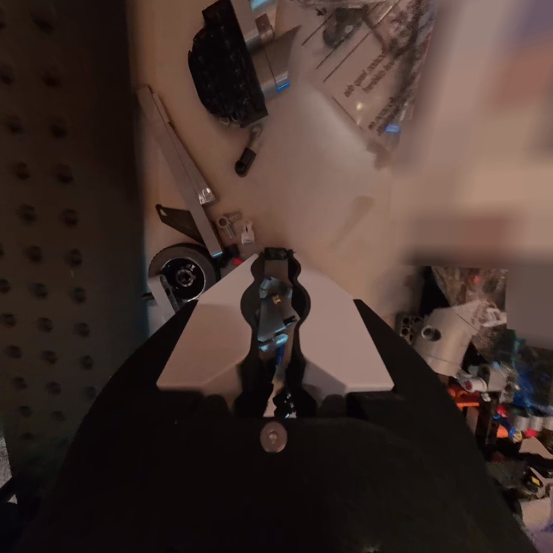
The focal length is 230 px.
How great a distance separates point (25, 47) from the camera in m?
0.11

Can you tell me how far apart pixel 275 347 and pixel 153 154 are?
0.15 meters

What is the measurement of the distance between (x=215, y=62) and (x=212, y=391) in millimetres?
157

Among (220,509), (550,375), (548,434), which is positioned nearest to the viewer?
(220,509)

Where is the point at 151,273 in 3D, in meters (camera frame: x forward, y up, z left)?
(0.143, 0.002, 0.077)

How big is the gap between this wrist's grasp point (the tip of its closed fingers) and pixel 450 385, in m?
0.15

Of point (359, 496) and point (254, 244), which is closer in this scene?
point (359, 496)

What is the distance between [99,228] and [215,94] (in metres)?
0.10

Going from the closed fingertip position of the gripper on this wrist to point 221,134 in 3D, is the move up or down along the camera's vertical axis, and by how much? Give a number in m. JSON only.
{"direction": "up", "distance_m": 0.071}

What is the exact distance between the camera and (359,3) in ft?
0.40

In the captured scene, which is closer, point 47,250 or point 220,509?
point 220,509

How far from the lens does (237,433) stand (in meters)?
0.05

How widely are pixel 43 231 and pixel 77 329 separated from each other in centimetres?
5.9

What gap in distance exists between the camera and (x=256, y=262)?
0.12 metres

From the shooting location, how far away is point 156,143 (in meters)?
0.14

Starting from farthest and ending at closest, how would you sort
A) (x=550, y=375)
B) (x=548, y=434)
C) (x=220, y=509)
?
(x=548, y=434) > (x=550, y=375) > (x=220, y=509)

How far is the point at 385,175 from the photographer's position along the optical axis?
0.15m

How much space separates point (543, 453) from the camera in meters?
0.20

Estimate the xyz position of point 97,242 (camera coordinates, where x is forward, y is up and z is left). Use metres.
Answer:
(0.131, 0.019, 0.101)

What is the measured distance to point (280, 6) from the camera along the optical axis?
129mm

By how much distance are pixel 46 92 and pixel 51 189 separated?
45mm

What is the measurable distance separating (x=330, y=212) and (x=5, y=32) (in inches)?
7.25

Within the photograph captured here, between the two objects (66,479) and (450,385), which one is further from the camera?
(450,385)

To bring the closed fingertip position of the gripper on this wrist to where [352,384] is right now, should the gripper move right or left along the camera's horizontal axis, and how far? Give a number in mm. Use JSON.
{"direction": "right", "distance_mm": 20}

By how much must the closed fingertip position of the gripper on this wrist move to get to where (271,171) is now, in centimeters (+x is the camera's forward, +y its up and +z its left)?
(-0.6, 5.1, 0.4)

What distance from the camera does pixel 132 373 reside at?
66 millimetres

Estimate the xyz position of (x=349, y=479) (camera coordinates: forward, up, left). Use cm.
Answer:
(4.3, -3.8, -1.4)
